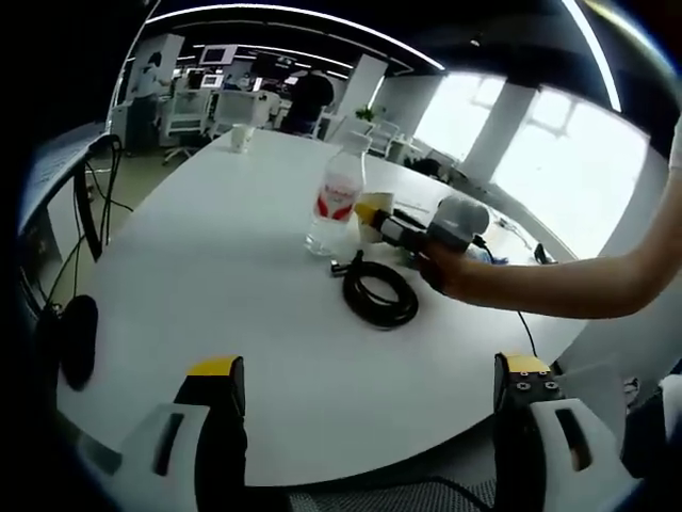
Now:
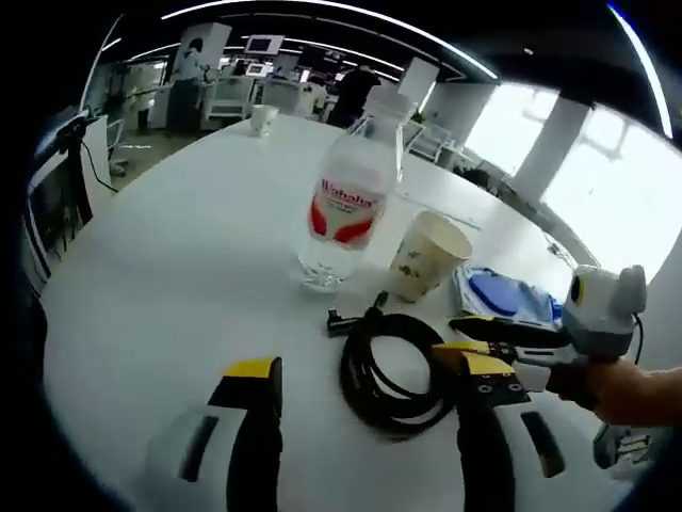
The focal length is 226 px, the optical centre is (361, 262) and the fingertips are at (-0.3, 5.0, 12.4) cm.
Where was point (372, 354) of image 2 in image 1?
[362, 283]
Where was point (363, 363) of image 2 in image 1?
[358, 287]
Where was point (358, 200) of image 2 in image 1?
[345, 194]
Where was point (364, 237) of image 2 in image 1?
[348, 215]
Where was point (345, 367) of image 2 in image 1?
[347, 291]
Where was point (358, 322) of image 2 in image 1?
[349, 267]
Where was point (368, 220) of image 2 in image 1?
[350, 205]
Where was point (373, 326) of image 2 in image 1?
[359, 270]
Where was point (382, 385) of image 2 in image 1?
[372, 298]
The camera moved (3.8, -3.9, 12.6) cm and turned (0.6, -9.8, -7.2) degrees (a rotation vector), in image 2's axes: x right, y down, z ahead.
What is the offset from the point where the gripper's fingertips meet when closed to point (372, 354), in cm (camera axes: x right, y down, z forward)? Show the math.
Match in image 1: (362, 283)
Lens distortion: too large to triangulate
Estimated depth ≈ 16.3 cm
Right of the camera ≈ 0.8 cm
Down from the camera ≈ 7.0 cm
Offset = (right, down, depth) − fingertips = (0.8, 7.0, 16.3) − (-0.3, 5.0, 12.4) = (1.1, 2.0, 3.9) cm
Between the fingers? no
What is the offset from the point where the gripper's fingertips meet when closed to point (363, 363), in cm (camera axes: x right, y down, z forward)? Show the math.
Match in image 1: (358, 287)
Lens distortion: too large to triangulate
Estimated depth ≈ 15.5 cm
Right of the camera ≈ 0.2 cm
Down from the camera ≈ 7.4 cm
Offset = (right, down, depth) − fingertips = (0.2, 7.4, 15.5) − (-0.3, 5.0, 12.4) = (0.5, 2.4, 3.1) cm
Between the fingers? no
